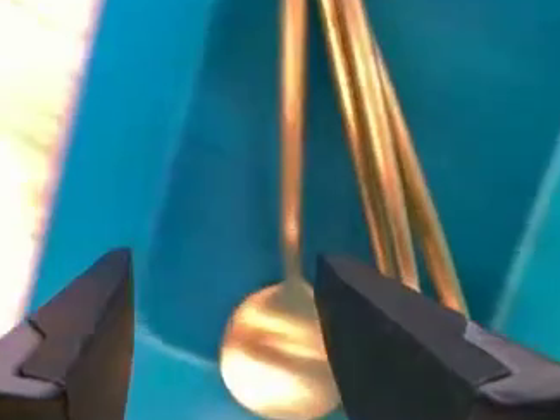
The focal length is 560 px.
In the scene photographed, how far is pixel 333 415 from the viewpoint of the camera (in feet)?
0.614

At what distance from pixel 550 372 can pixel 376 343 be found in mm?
23

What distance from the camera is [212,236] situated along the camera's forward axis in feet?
0.598

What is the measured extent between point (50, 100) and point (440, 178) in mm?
127

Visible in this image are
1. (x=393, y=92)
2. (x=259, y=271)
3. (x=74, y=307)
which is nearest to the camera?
(x=74, y=307)

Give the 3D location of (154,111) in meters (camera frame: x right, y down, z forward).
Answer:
(-0.041, -0.032, 0.177)

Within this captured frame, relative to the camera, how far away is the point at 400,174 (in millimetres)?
167

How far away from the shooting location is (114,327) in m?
0.079

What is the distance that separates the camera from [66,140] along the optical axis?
0.587 ft

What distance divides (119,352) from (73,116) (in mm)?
117

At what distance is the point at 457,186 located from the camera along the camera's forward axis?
0.175 m

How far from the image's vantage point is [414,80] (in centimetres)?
17.0

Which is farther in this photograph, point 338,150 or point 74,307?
point 338,150

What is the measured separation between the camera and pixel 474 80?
17.0 centimetres

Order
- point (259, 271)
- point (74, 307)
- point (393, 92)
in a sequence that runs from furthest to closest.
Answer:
point (259, 271), point (393, 92), point (74, 307)

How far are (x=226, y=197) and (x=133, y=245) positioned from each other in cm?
3.6

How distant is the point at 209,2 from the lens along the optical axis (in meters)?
0.170

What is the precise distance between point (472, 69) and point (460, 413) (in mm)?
125

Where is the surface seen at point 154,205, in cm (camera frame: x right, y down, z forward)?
(-4.2, -0.1, 18.1)

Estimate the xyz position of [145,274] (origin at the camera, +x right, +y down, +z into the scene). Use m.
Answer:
(-0.046, 0.022, 0.185)

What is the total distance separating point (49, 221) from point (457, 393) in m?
0.154

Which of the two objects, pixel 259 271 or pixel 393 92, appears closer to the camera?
pixel 393 92

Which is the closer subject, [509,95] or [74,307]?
[74,307]
